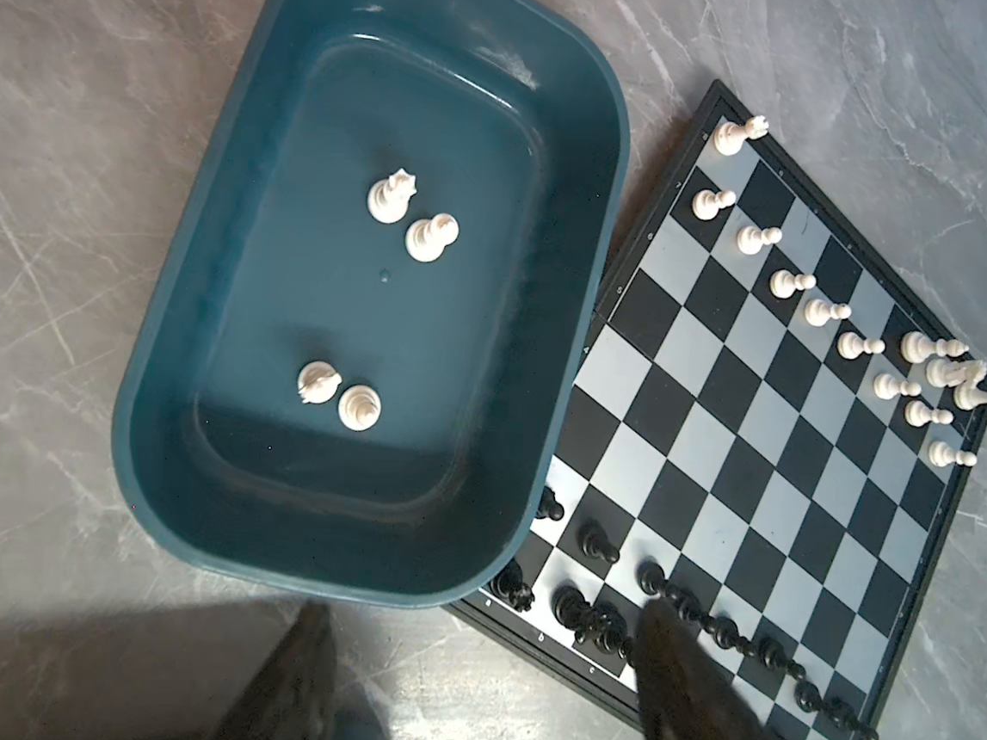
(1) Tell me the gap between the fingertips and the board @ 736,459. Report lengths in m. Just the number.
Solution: 0.291
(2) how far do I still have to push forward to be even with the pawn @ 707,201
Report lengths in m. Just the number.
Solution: 0.260
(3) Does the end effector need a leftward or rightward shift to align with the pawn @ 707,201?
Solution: right
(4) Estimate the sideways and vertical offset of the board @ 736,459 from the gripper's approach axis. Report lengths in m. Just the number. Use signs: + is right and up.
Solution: [0.150, -0.143]
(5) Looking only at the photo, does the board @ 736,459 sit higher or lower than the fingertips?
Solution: higher
